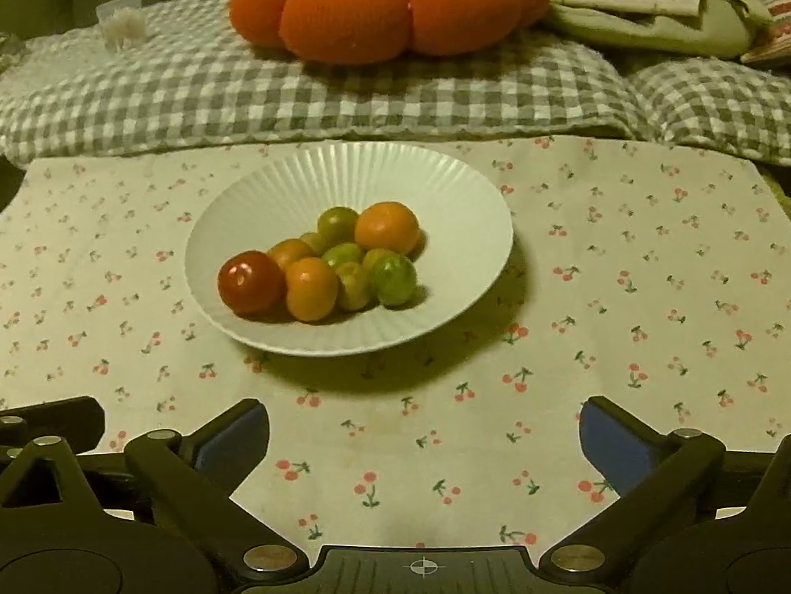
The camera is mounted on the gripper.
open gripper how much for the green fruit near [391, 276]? around 2.6 cm
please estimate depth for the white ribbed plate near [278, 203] around 37.5 cm
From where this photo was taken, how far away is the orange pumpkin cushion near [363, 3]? around 43.0 cm
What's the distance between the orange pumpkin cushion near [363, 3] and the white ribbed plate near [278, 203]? around 20.9 cm
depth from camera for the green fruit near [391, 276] around 29.4 cm
